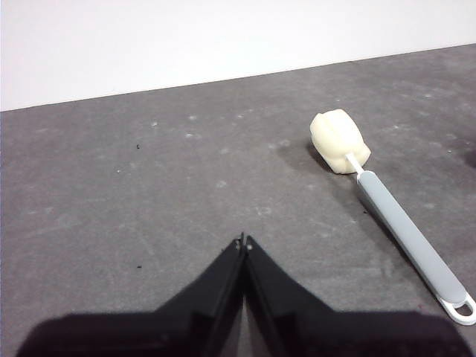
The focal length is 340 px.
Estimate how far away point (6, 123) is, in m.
0.602
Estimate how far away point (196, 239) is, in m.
0.314
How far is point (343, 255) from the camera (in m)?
0.286
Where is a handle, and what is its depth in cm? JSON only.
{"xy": [450, 291], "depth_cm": 23.7}
